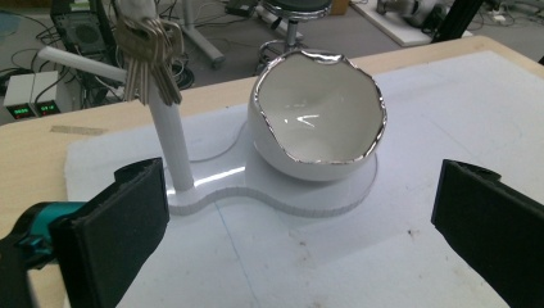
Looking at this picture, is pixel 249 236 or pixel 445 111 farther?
pixel 445 111

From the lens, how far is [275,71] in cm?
27.5

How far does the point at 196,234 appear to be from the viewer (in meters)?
0.26

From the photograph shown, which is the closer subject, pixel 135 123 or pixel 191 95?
pixel 135 123

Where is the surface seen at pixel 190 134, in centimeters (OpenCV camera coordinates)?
(-9.9, -2.4, 33.7)

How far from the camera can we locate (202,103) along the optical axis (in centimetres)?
41.3

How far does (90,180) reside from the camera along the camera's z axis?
0.29 m

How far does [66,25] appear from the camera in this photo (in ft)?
3.71

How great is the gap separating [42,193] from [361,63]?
53.2cm

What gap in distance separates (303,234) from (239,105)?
200mm

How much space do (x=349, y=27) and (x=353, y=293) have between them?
7.325 ft

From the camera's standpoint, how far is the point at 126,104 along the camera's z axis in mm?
395

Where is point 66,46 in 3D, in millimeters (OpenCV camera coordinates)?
(-892, -465, 1195)

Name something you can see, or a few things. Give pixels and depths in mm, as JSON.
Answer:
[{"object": "keys", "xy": [149, 57], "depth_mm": 159}, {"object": "thin white post", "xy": [172, 141], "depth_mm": 228}, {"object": "whole stand", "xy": [270, 193], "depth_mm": 283}, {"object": "bowl", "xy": [317, 116], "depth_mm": 329}]

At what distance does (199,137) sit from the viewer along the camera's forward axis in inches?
13.04

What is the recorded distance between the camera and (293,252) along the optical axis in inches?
10.20

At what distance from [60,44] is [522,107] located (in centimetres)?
203.6

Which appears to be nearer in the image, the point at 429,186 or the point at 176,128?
the point at 176,128
